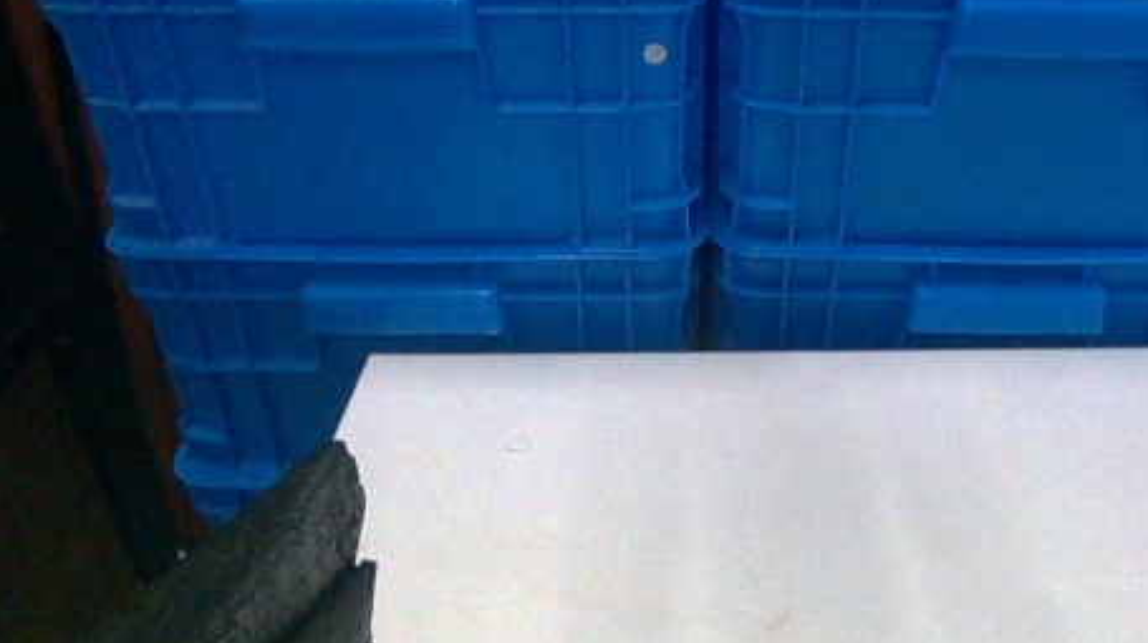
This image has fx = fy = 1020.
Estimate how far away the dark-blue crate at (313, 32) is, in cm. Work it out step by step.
True size ≈ 29.0 cm
Edges: (58, 30), (699, 36)
Size in pixels = √((699 - 58)² + (36 - 30)²) = 641 px
Distance from the camera = focal length × true size / size in pixels = 1020 × 29.0 / 641 = 46.1 cm
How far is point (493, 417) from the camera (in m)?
0.488
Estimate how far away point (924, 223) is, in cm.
52.4
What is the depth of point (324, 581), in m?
0.090
